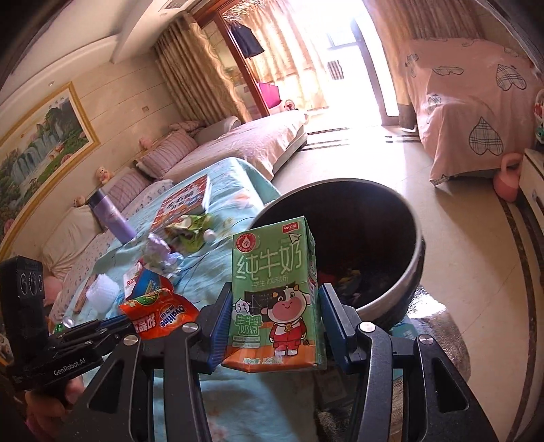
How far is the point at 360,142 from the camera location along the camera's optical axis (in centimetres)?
159.8

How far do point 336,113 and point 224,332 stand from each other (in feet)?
10.596

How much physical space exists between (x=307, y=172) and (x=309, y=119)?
1.732 metres

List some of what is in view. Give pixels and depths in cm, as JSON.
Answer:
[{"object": "green milk carton", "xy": [275, 299], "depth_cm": 10.0}, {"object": "bin", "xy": [374, 238], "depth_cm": 28.3}, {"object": "wrapper", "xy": [160, 313], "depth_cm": 14.0}, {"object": "purple bottle", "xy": [111, 218], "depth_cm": 47.4}]

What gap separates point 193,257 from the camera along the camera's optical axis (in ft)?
1.060

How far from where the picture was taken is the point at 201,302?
241mm

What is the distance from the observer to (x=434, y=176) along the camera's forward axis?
787mm

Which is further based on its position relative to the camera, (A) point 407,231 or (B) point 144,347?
(A) point 407,231

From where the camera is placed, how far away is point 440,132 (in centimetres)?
63.9

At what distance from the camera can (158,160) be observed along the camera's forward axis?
6.323ft

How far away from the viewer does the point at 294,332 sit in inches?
3.50

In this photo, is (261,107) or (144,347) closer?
(144,347)

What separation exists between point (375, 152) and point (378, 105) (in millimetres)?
722

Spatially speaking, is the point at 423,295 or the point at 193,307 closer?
the point at 193,307

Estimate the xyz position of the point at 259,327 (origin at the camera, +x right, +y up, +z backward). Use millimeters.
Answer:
(-8, -46, -95)

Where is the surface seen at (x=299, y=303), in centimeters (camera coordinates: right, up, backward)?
(1.1, -3.3, -9.5)

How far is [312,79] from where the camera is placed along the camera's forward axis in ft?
8.876

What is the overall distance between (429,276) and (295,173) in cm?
122.1
